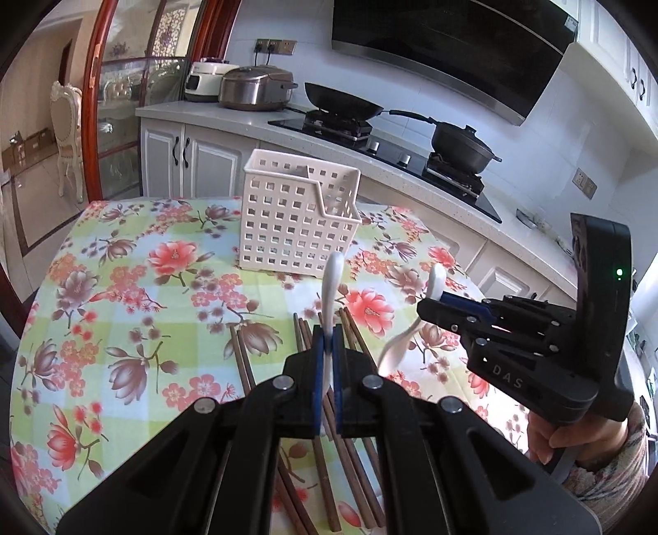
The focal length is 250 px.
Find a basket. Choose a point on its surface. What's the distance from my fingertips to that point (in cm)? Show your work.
Where the fingertips would meet: pixel (327, 337), depth ≈ 13.1 cm
Basket: pixel (300, 214), depth ≈ 29.1 cm
Forward = object depth − fingertip depth = 29.1 − 13.1 = 16.0 cm
Right of the fingertips ≈ -3.2 cm
Down from the fingertips ≈ -10.0 cm
Distance = √(forward² + right² + down²) = √(16.0² + (-3.2)² + (-10.0)²) = 19.1 cm
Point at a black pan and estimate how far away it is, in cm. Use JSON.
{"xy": [332, 101], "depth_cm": 72.6}
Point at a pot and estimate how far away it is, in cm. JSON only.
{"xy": [457, 145], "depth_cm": 67.3}
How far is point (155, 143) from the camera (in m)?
0.851
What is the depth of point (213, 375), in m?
0.222
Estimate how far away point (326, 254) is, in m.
0.338
